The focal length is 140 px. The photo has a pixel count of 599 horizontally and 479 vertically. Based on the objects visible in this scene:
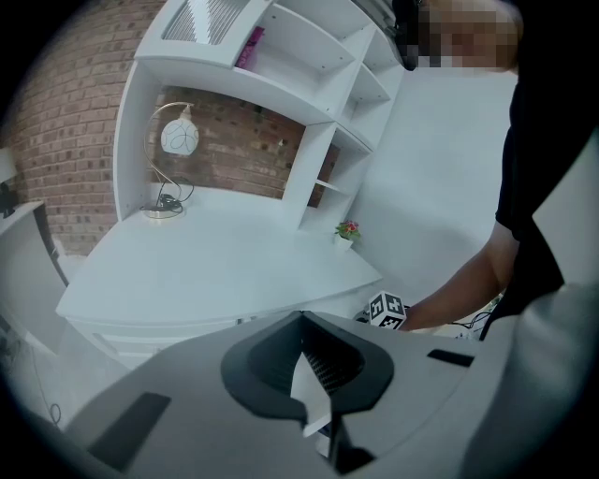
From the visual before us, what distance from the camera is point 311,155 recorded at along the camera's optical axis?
58.6 cm

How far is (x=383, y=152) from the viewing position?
2.448 ft

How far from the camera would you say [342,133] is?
0.52m

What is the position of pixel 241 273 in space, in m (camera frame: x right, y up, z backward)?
(-0.148, -0.087, -0.340)

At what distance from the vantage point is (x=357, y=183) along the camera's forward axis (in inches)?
27.76

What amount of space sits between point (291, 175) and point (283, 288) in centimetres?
59.4

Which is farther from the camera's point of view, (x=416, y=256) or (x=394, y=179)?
(x=394, y=179)

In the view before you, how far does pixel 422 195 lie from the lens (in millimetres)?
585

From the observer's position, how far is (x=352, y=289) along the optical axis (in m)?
0.45

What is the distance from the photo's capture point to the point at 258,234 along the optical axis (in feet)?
1.79

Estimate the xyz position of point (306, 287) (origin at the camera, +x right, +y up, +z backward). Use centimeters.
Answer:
(2.0, -13.3, -37.6)

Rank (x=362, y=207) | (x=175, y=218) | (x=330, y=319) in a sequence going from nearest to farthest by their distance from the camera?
(x=330, y=319)
(x=175, y=218)
(x=362, y=207)

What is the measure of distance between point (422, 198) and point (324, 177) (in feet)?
1.95

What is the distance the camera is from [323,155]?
1.730 ft

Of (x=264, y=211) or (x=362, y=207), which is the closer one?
(x=264, y=211)

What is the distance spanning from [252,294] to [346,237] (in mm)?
517

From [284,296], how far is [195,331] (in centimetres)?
20.5
